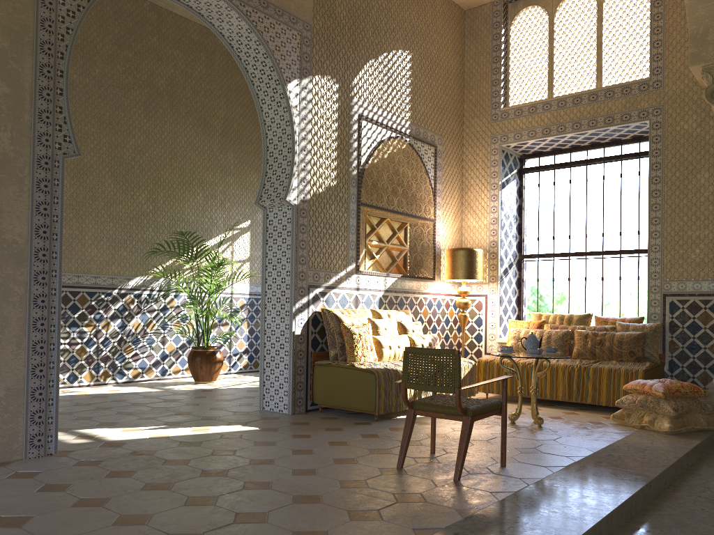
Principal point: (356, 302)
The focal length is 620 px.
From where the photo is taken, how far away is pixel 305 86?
932 cm

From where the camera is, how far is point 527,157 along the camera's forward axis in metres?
13.2

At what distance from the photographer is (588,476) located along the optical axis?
5.94 meters

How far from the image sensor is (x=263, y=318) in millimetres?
9482

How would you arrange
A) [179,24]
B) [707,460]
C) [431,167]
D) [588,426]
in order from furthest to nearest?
[179,24]
[431,167]
[588,426]
[707,460]

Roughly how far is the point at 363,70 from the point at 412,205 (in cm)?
257

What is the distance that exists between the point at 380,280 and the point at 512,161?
440 cm

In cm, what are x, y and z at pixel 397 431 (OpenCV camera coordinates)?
(52, 168, 800)

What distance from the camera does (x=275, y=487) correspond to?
537 cm

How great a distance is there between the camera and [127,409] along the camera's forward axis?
30.7 feet

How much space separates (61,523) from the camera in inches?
173

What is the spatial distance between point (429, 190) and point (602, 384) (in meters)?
4.82

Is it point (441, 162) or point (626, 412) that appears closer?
point (626, 412)

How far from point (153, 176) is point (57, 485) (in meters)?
8.99

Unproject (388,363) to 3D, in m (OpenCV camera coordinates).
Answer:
(0.47, 0.94, 9.35)

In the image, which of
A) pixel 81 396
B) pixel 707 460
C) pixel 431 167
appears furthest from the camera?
pixel 431 167

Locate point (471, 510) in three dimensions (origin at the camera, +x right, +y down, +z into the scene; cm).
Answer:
(89, 164, 483)

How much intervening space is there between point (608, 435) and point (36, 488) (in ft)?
21.5

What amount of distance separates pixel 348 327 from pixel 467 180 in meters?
5.44

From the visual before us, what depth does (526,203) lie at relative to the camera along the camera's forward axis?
13.5m

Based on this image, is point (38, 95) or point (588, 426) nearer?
point (38, 95)

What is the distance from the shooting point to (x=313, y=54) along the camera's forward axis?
9.46 meters

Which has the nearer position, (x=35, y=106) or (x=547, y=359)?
(x=35, y=106)
